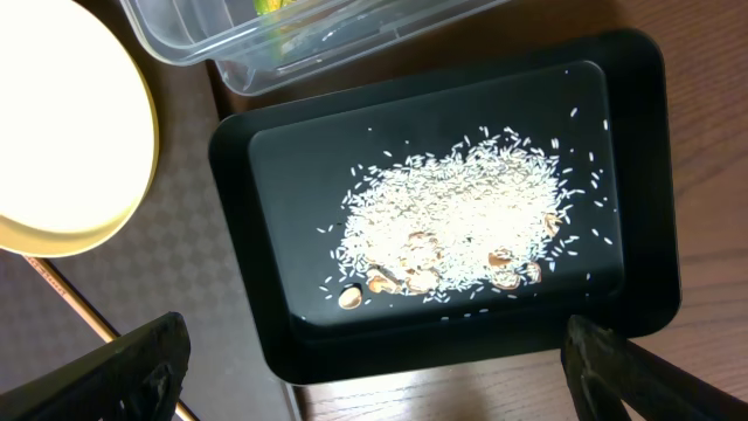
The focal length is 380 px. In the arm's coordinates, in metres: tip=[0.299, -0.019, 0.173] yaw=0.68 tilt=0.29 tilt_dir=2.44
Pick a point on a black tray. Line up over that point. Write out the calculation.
Black tray: pixel (289, 146)
Spot straight below the gripper: (386, 221)
Gap right in the image ≈ -0.069 m
Gap up in the image ≈ 0.053 m
Image right, in the arm's axes = (cos(yaw), sin(yaw)) = (cos(0.68), sin(0.68)) = (0.778, 0.629)
Image up, in the arm's axes = (-sin(yaw), cos(yaw)) = (-0.629, 0.778)
Move = gap right * image right + gap up * image up = -0.069 * (0.778, 0.629) + 0.053 * (-0.629, 0.778) = (-0.087, -0.002) m
Goal = tip + move = (0.299, -0.019) + (-0.087, -0.002) = (0.212, -0.021) m
Length of the move = sqrt((-0.087)^2 + (-0.002)^2) = 0.087 m
Lined up already (within 0.02 m)? 0.087 >= 0.02, so no
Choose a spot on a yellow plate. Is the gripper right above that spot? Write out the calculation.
Yellow plate: pixel (78, 126)
Spot straight below the gripper: (386, 221)
Gap right in the image ≈ -0.225 m
Gap up in the image ≈ 0.068 m
Image right, in the arm's axes = (cos(yaw), sin(yaw)) = (cos(0.68), sin(0.68)) = (0.778, 0.629)
Image up, in the arm's axes = (-sin(yaw), cos(yaw)) = (-0.629, 0.778)
Move = gap right * image right + gap up * image up = -0.225 * (0.778, 0.629) + 0.068 * (-0.629, 0.778) = (-0.218, -0.089) m
Goal = tip + move = (0.299, -0.019) + (-0.218, -0.089) = (0.081, -0.108) m
Length of the move = sqrt((-0.218)^2 + (-0.089)^2) = 0.235 m
Lined up (within 0.02 m)? 0.235 >= 0.02, so no
